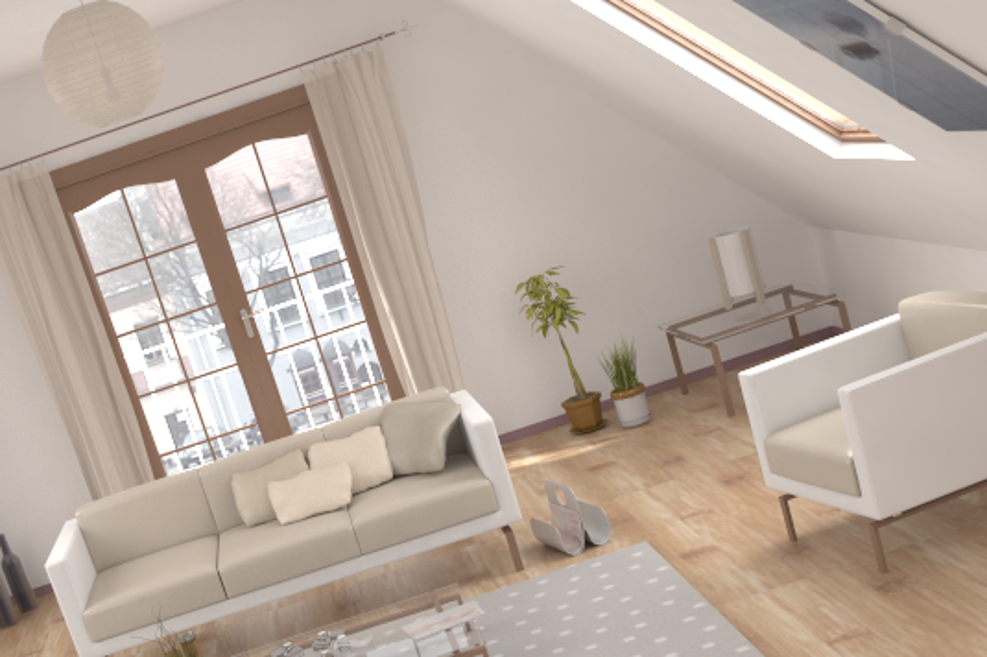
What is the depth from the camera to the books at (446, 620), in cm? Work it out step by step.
Edge pixels: (404, 633), (480, 607)
True span across the line of sight ≈ 27.9 cm
Span in the image = √((480 - 404)² + (633 - 607)²) = 80 px
Focal length ≈ 1640 px
Depth = focal length · true span / span in the image = 1640 · 27.9 / 80 = 572.0 cm
